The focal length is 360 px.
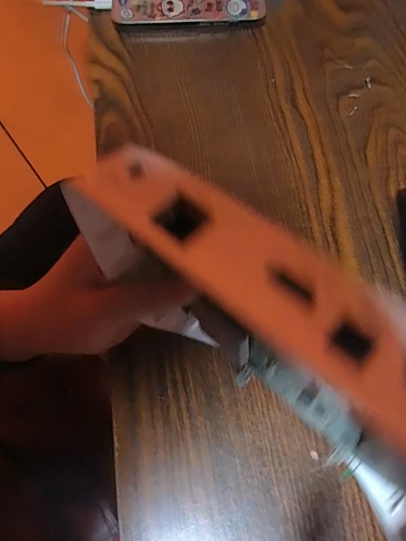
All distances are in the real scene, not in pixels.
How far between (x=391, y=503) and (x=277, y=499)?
61 millimetres

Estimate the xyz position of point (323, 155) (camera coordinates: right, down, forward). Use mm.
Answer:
(95, -89, 280)

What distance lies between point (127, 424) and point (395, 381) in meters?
0.177

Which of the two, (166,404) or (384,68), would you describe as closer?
(166,404)

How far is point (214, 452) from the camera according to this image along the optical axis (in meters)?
0.208

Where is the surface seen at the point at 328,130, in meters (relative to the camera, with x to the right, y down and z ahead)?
(0.102, -0.113, 0.290)

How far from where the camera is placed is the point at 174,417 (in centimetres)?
21.6

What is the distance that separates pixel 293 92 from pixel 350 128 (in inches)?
2.24

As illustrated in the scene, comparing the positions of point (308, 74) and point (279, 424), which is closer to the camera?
point (279, 424)

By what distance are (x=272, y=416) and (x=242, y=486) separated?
41 millimetres

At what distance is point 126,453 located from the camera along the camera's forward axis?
0.689ft

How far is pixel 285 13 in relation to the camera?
33.8 centimetres

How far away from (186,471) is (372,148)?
265mm

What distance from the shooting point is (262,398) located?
0.217m

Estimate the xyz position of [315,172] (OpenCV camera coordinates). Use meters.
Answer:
(0.086, -0.075, 0.274)

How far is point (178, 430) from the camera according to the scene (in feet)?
0.701

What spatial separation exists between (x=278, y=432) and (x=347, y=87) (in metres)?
0.278

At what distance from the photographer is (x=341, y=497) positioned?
0.196 m

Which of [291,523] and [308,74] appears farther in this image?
[308,74]

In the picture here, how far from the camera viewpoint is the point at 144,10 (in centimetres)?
32.5

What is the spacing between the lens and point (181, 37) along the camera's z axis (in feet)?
1.092
